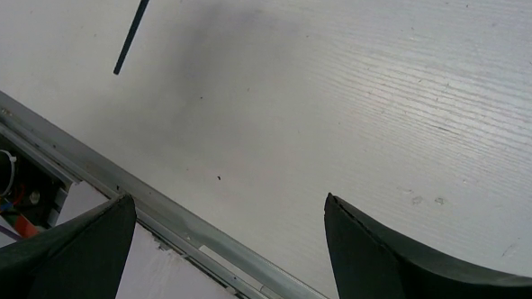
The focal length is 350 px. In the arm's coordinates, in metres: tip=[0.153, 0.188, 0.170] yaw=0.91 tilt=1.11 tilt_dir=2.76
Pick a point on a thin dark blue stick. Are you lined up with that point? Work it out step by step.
Thin dark blue stick: pixel (121, 58)
Spot straight below the gripper: (331, 211)
Error right in the image ≈ -0.247 m
Error up in the image ≈ 0.183 m
Image right, in the arm's axes = (cos(yaw), sin(yaw)) = (cos(0.91), sin(0.91)) = (0.614, 0.790)
Image up, in the arm's axes = (-sin(yaw), cos(yaw)) = (-0.790, 0.614)
Move = error right × image right + error up × image up = -0.247 × (0.614, 0.790) + 0.183 × (-0.790, 0.614) = (-0.296, -0.083) m
Goal = tip + move = (0.153, 0.188) + (-0.296, -0.083) = (-0.143, 0.105) m
Distance to move = √((-0.296)² + (-0.083)²) = 0.307 m
Lined up (within 0.02 m)? 0.307 ≥ 0.02, so no
